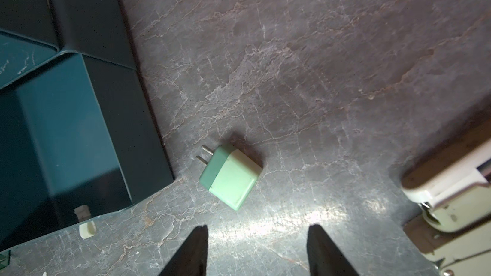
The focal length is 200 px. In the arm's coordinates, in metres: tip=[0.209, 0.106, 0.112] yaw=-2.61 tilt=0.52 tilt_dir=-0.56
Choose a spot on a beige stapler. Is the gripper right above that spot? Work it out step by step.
Beige stapler: at (475, 177)
Where the gripper would land: (283, 179)
Gap right in the picture ≈ 0.135 m
Gap up in the picture ≈ 0.017 m
Picture right, in the arm's axes = (cos(yaw), sin(yaw)) = (cos(-2.61), sin(-2.61)) = (-0.862, -0.507)
Picture up, in the arm's axes = (-sin(yaw), cos(yaw)) = (0.507, -0.862)
Move = gap right * picture right + gap up * picture up = 0.135 * (-0.862, -0.507) + 0.017 * (0.507, -0.862) = (-0.108, -0.083) m
Goal = tip + move = (0.209, 0.106) + (-0.108, -0.083) = (0.101, 0.023) m
Distance to move = sqrt((-0.108)^2 + (-0.083)^2) = 0.136 m
Lined up (within 0.02 m)? 0.136 >= 0.02, so no
